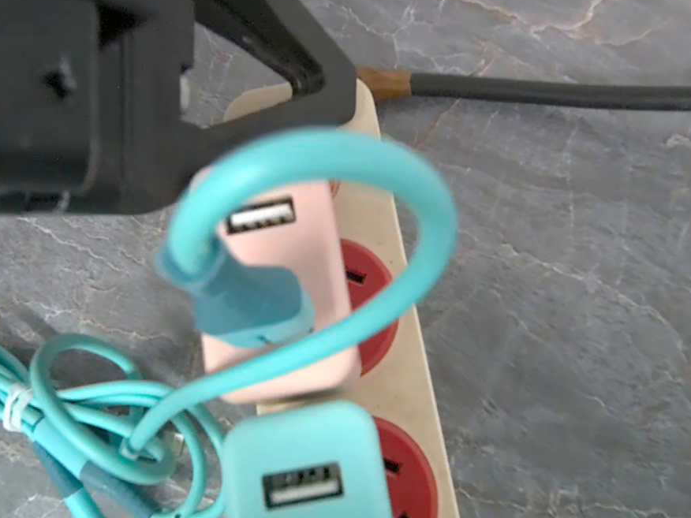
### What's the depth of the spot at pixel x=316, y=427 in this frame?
About 0.084 m

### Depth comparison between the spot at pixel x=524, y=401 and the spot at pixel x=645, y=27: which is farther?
The spot at pixel x=645, y=27

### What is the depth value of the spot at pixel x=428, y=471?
About 0.129 m

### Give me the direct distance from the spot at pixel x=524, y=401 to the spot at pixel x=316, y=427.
About 0.099 m

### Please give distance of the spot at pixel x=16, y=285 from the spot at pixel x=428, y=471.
About 0.146 m

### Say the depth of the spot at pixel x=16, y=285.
About 0.176 m

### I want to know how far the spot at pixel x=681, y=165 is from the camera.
About 0.182 m

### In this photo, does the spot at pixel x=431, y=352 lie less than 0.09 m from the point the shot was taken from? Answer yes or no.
No

